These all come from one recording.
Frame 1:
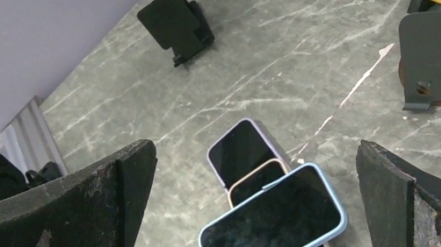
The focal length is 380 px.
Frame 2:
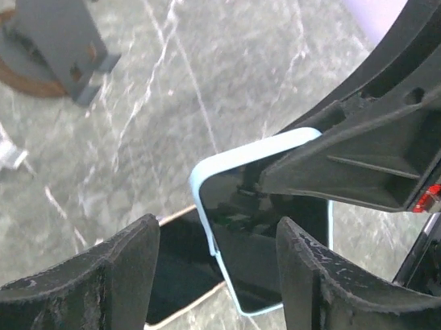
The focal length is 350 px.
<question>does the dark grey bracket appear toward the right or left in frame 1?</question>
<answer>Right.</answer>
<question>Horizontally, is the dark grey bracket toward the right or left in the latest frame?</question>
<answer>Left.</answer>
